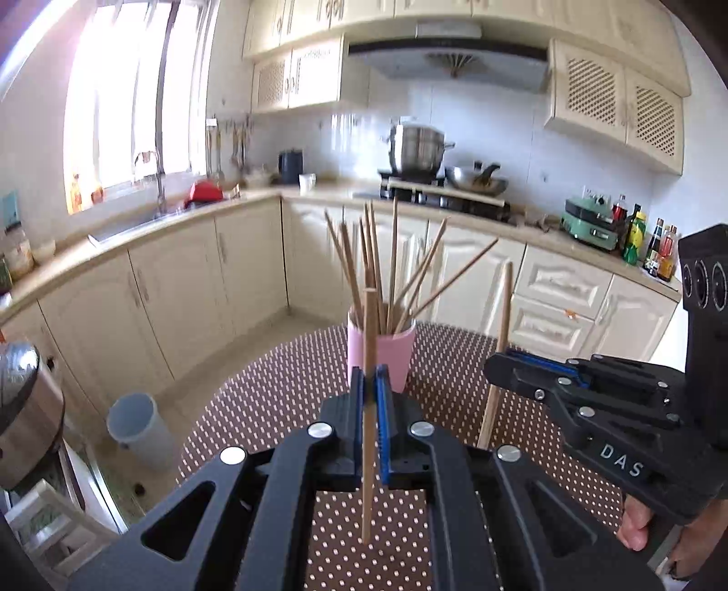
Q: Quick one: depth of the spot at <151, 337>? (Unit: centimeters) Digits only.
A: 91.9
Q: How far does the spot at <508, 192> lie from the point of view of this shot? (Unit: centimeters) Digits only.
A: 141.1
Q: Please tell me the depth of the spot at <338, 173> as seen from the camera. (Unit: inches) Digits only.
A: 74.2
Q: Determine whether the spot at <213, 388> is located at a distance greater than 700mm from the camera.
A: Yep
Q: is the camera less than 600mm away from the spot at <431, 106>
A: Nope
